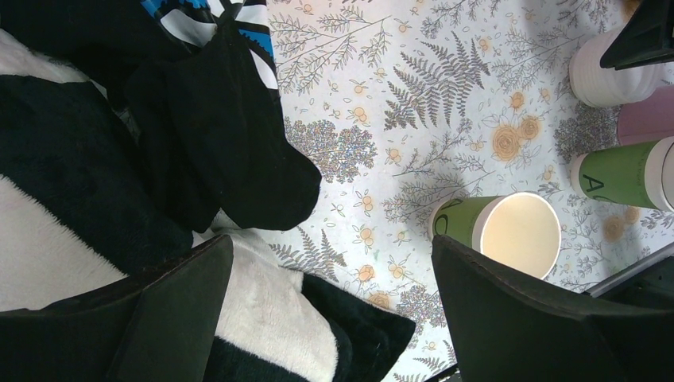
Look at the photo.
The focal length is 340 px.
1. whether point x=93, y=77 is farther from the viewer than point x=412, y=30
Nope.
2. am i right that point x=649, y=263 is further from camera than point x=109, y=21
Yep.
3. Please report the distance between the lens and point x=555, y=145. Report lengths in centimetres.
44.5cm.
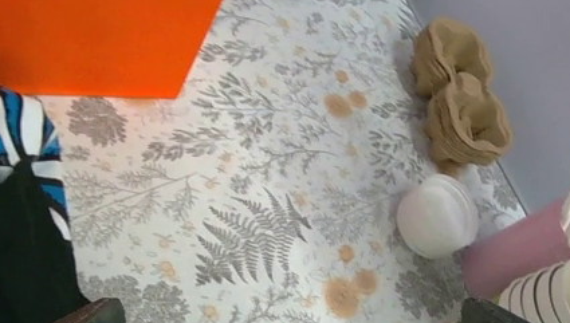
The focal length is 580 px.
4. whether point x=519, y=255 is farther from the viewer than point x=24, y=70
Yep.
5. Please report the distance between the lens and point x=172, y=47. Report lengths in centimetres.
58.3cm.
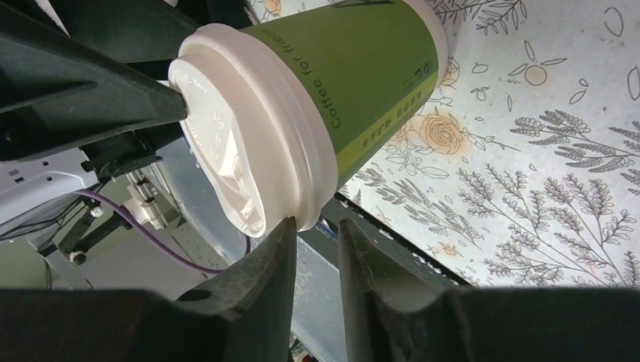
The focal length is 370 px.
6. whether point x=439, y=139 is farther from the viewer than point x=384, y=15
Yep.
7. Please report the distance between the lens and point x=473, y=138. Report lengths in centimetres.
20.5cm.
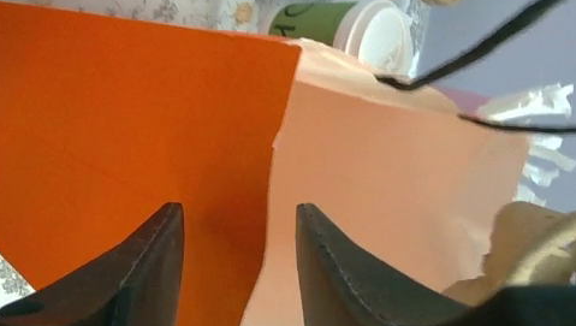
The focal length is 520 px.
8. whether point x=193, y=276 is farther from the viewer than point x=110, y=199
Nope.
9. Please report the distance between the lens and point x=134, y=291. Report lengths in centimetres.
8.0cm.
